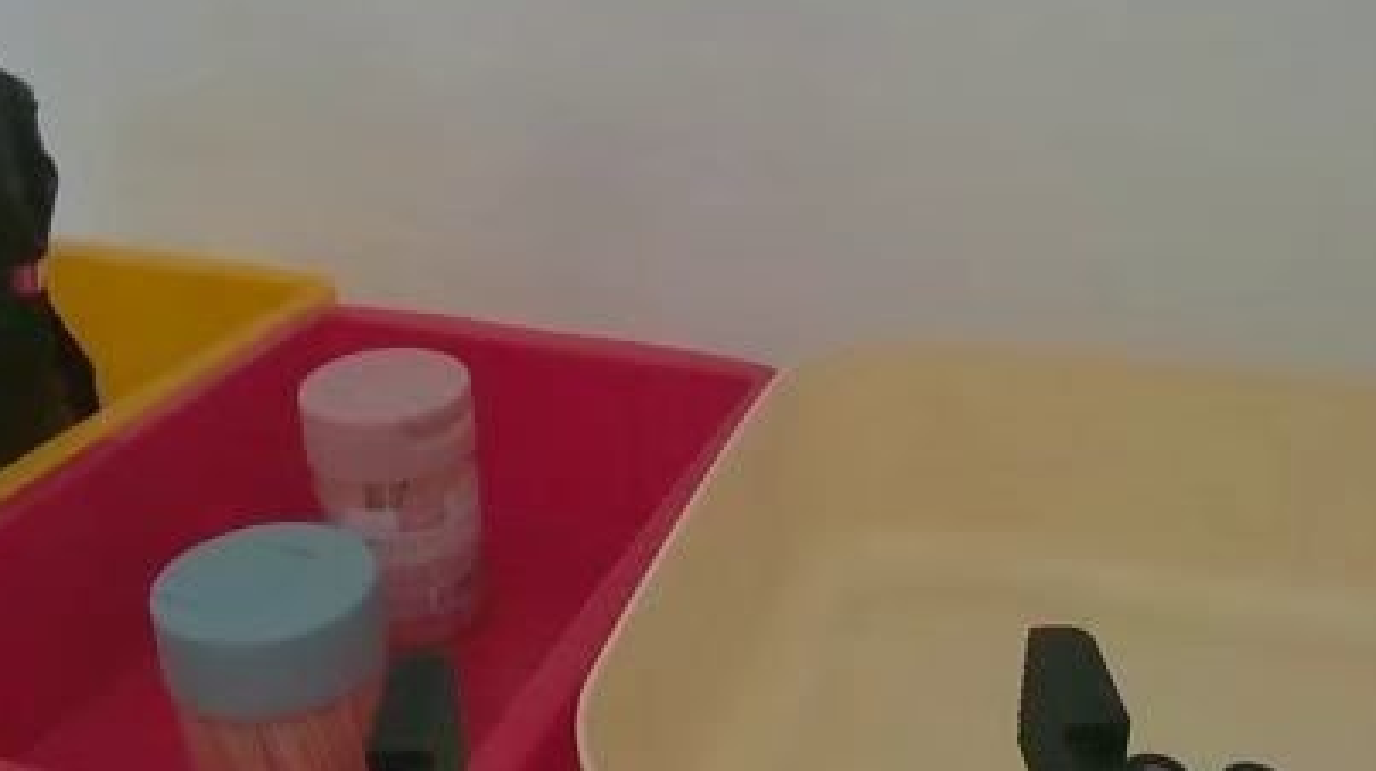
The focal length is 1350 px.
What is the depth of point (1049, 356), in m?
0.423
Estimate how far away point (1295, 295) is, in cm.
45.7
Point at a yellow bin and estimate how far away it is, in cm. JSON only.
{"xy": [155, 318], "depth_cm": 52.4}
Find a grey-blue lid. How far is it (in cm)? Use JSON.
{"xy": [268, 615], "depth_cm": 28.7}
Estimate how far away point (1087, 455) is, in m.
0.430
